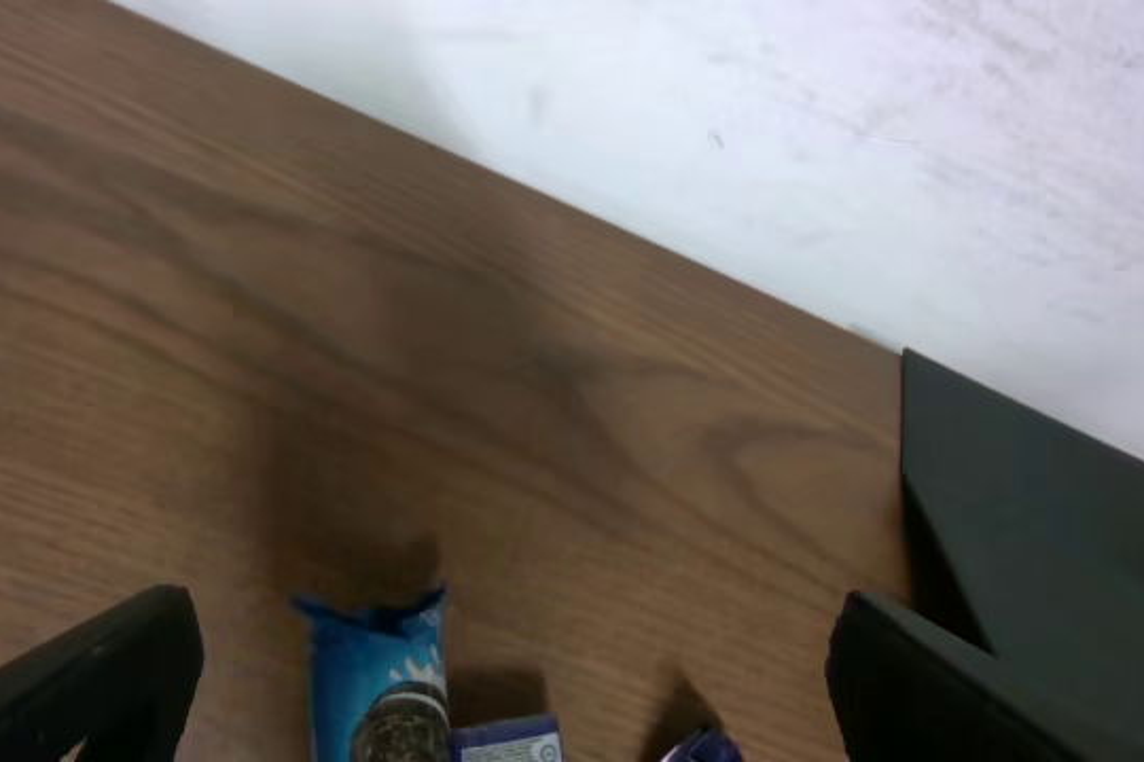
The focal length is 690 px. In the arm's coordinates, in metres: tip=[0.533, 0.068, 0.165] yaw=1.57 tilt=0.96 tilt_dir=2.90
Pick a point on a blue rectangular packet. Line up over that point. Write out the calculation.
Blue rectangular packet: pixel (380, 686)
Going straight down, the gripper lands at: (367, 675)
Gap right in the image ~ 0.004 m
Gap up in the image ~ -0.004 m
Image right, in the arm's axes = (cos(yaw), sin(yaw)) = (cos(1.57), sin(1.57)) = (0.001, 1.000)
Image up, in the arm's axes = (-sin(yaw), cos(yaw)) = (-1.000, 0.001)
Move = gap right * image right + gap up * image up = 0.004 * (0.001, 1.000) + (-0.004) * (-1.000, 0.001) = (0.004, 0.004) m
Goal = tip + move = (0.533, 0.068) + (0.004, 0.004) = (0.537, 0.072) m
Distance to move = sqrt(0.004**2 + 0.004**2) = 0.006 m
Lined up to begin with (within 0.02 m)? 0.006 < 0.02, so yes
